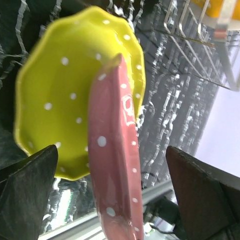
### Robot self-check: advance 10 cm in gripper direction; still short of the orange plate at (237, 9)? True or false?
true

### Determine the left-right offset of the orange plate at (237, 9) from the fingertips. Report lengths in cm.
About 14.8 cm right.

